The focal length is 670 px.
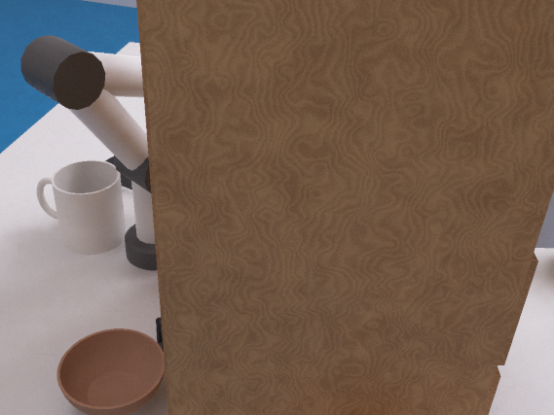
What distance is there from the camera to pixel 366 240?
498 millimetres

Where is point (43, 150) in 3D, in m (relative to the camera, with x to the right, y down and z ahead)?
(-0.407, -0.100, 1.143)

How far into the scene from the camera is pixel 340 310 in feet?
1.763

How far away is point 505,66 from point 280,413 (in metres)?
0.362

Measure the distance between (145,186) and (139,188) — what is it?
0.031 metres

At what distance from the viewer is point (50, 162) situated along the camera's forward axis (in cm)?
110.8

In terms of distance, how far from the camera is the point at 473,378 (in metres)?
0.576

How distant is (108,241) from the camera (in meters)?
0.906

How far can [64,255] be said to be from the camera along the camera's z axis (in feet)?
2.963

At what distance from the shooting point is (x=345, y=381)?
0.583 metres

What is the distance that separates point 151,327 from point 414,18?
52.3 centimetres

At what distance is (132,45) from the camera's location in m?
1.581

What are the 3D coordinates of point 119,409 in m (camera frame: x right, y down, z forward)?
(-0.154, 0.198, 0.644)
